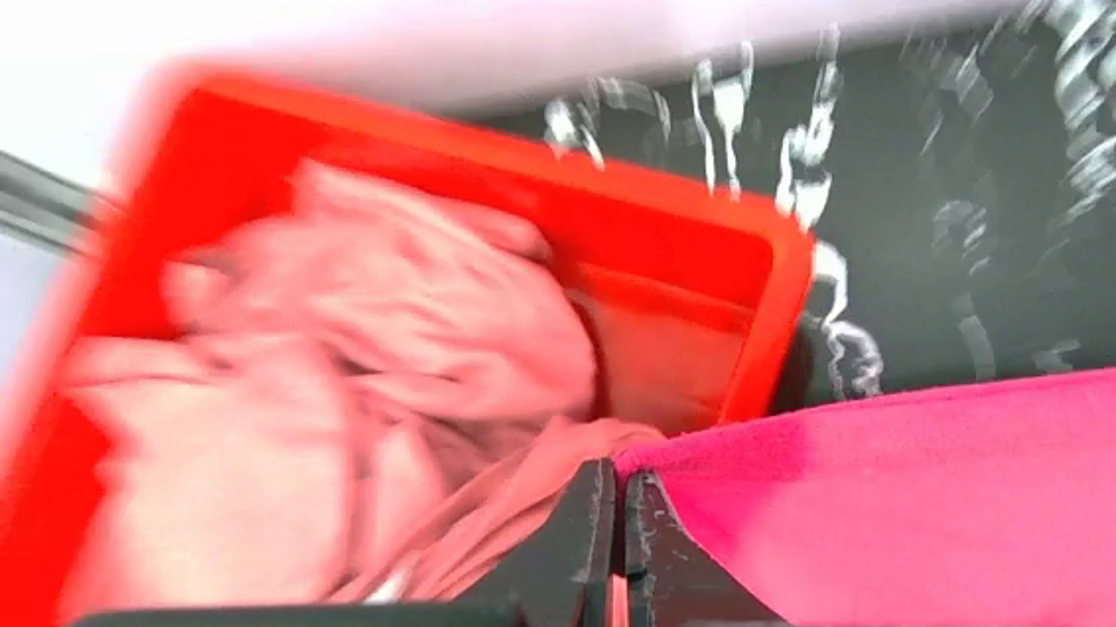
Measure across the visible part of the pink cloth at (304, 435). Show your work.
True size ≈ 27.0 cm
Edges: (67, 612), (544, 259)
Size in pixels = √((544 - 67)² + (612 - 259)²) = 593 px
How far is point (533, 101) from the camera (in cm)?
37.6
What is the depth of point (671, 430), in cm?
32.6
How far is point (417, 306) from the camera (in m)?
0.346
